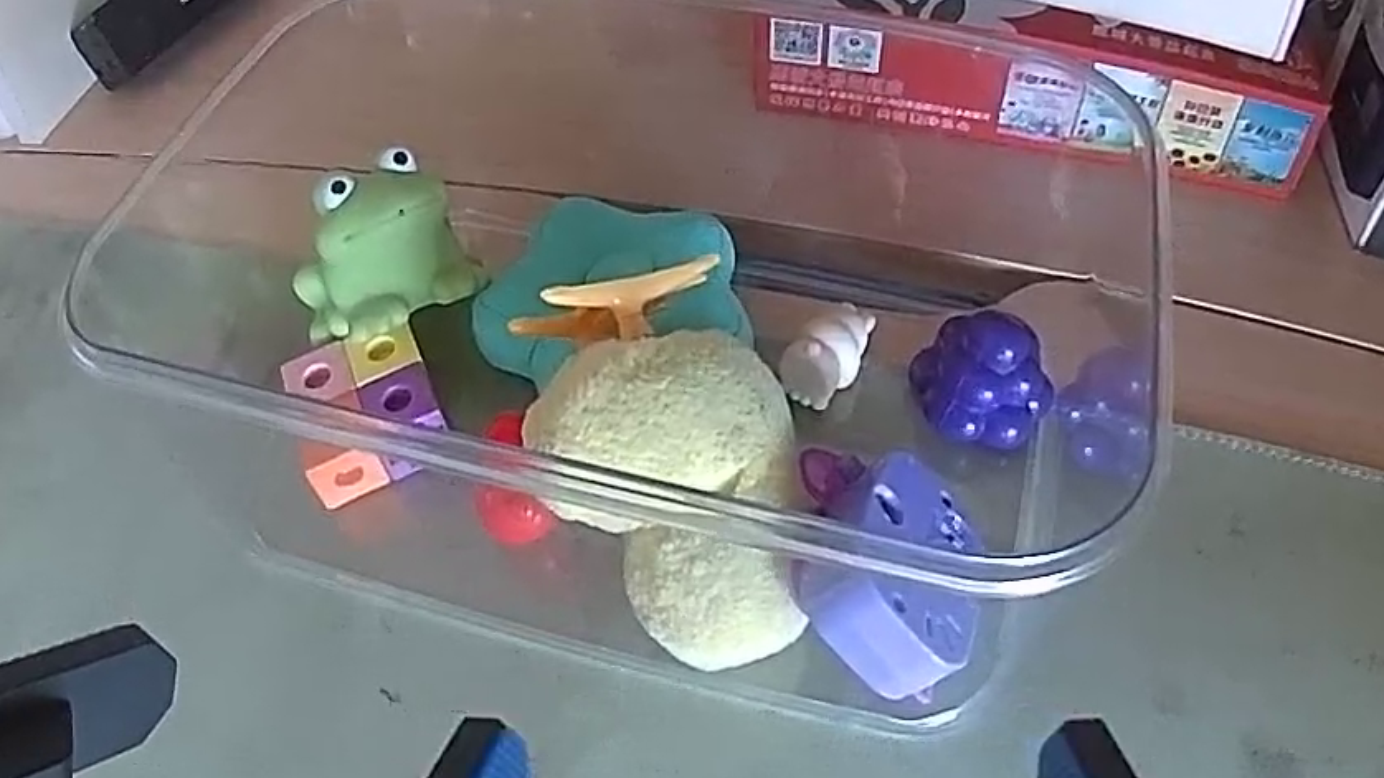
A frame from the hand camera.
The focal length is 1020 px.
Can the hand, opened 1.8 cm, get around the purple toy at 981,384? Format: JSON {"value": false}
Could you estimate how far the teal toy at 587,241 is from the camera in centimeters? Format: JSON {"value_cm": 28.5}
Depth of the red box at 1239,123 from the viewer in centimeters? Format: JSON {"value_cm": 32.5}
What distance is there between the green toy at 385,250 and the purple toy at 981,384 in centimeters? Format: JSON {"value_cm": 16.4}
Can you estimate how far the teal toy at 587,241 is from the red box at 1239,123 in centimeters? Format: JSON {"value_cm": 23.2}
